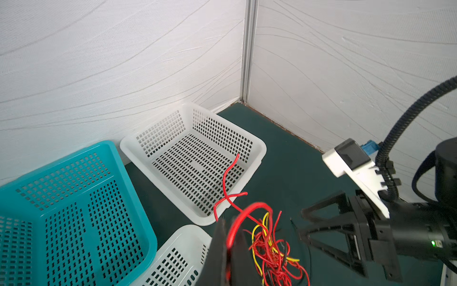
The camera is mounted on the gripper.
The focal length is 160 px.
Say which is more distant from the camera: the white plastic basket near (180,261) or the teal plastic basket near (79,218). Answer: It would be the teal plastic basket.
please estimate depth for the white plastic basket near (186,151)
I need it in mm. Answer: Looks like 555 millimeters.
